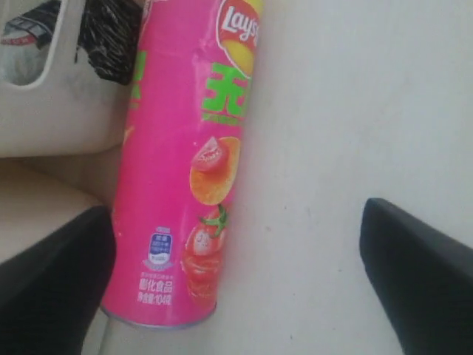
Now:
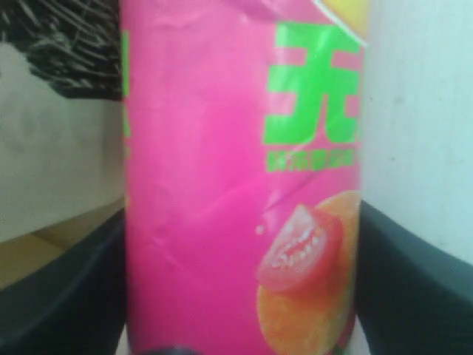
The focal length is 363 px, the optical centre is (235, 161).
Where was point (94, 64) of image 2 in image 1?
[115, 63]
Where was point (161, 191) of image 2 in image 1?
[147, 119]
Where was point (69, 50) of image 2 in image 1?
[105, 55]
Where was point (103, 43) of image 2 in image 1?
[121, 53]
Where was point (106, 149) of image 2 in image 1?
[113, 111]
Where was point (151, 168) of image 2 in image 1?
[143, 109]
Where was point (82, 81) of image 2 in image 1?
[108, 71]
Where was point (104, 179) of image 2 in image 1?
[108, 129]
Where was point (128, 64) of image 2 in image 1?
[138, 64]
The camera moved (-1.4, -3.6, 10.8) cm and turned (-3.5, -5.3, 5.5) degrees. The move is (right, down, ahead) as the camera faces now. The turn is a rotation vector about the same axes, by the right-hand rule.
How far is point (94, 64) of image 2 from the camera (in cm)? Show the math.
In image 1: (115, 63)
Lens distortion: small
Corrected for the turn = (115, 63) rotated by (3.5, 5.3, -5.5) degrees = (140, 52)
Disparity in x = 140 - 94 = 46 px
Pixels from centre = 140 - 235 = -95 px
Depth = (focal length × move right - pixels from centre × move ahead) / disparity = (363 × (-1.4) - (-95) × 10.8) / 46 = (-508.2 - (-1026)) / 46 = 517.8 / 46 = 11.3 cm
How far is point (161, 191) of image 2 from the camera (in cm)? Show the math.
In image 1: (147, 119)
Lens distortion: small
Corrected for the turn = (147, 119) rotated by (3.5, 5.3, -5.5) degrees = (177, 104)
Disparity in y = 104 - 191 = -87 px
Pixels from centre = 104 - 161 = -57 px
Depth = (focal length × move down - pixels from centre × move ahead) / disparity = (363 × (-3.6) - (-57) × 10.8) / (-87) = (-1306.8 - (-615.6)) / (-87) = -691.2 / (-87) = 7.9 cm
